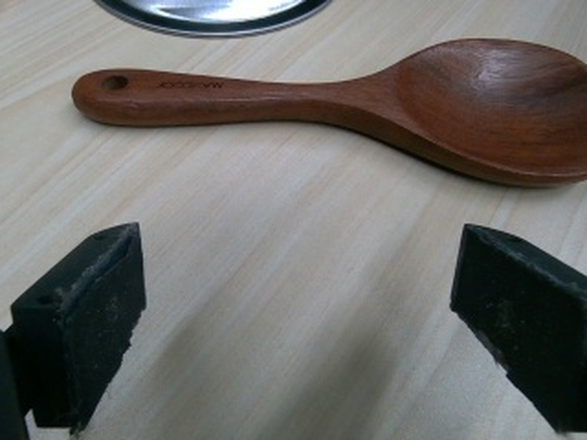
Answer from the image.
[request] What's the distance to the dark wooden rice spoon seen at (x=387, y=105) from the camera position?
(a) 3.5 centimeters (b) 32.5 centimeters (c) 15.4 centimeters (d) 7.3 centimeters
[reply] c
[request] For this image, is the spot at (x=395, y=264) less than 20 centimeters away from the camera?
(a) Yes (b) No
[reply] a
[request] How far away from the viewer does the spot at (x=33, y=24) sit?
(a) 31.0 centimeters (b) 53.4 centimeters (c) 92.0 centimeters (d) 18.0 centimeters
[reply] d
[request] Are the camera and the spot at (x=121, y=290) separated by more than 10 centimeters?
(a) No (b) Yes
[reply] a
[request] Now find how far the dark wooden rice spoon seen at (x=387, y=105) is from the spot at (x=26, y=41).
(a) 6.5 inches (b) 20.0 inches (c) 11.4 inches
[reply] a
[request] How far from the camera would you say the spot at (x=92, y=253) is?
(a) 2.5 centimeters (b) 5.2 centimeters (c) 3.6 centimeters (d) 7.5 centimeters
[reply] d
